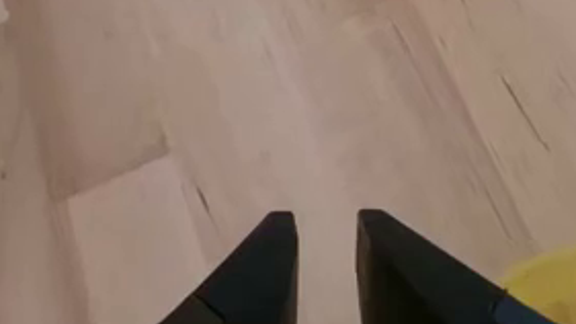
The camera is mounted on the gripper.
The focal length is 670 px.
How far off is the surface at (117, 222) from whoever took this picture?
A: 9 in
B: 13 in
Answer:
A
What distance is the surface at (283, 171) from the camera at?
A: 2 in
B: 4 in
C: 18 in
D: 8 in
Answer:
D
Which of these is closer to the viewer: the surface at (66, 294) or the surface at (216, 284)?
A: the surface at (66, 294)
B: the surface at (216, 284)
Answer:
B
depth from camera for the surface at (394, 62)
A: 5 in
B: 8 in
Answer:
B
What depth does the camera see the surface at (380, 148) at?
A: 18 in
B: 8 in
C: 38 in
D: 84 in
Answer:
B
